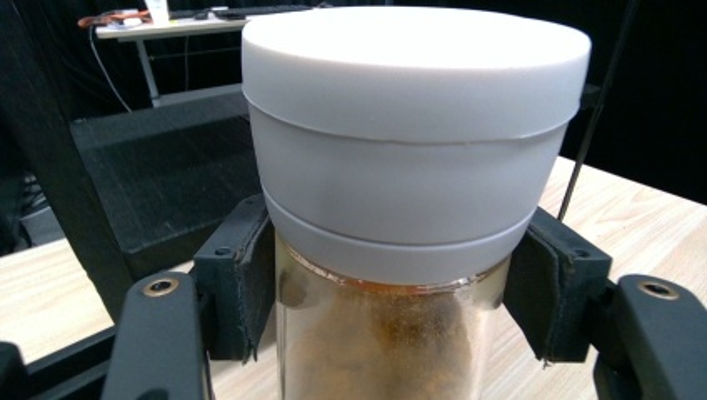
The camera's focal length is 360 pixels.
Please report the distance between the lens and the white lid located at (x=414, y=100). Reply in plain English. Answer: Roughly 0.052 m.
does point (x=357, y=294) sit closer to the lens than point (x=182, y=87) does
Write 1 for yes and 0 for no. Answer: 1
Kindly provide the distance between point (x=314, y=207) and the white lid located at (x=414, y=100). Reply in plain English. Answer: Close to 0.027 m.
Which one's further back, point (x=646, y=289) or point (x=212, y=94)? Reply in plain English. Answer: That's point (x=212, y=94).
